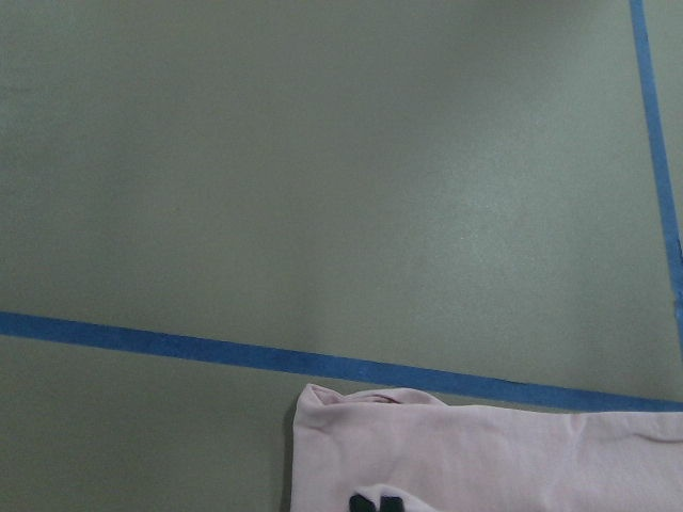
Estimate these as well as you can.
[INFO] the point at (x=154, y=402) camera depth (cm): 21.3
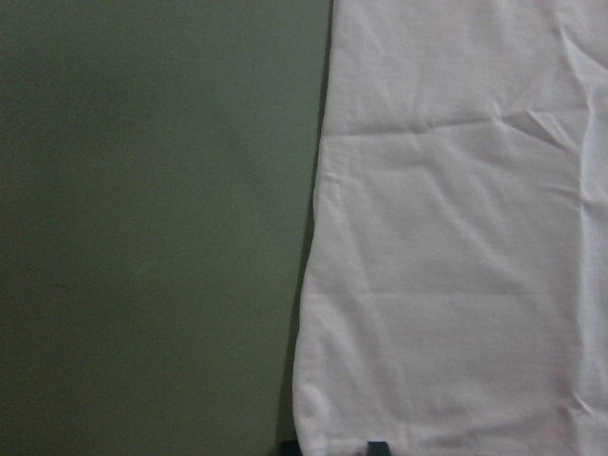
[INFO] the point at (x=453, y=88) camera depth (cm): 17.5
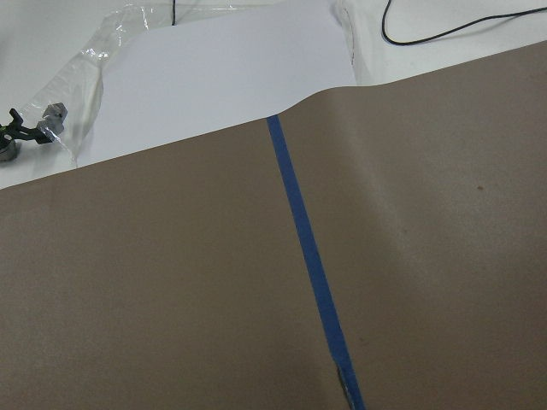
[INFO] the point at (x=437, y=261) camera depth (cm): 24.6
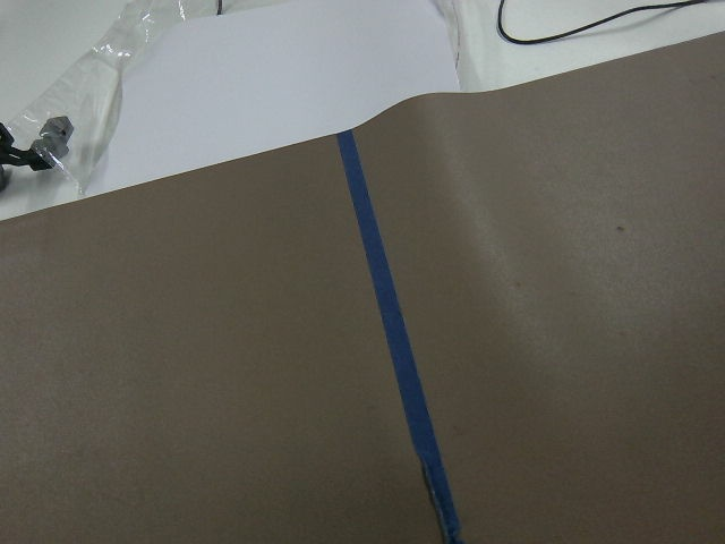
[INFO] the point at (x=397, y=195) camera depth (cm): 29.6
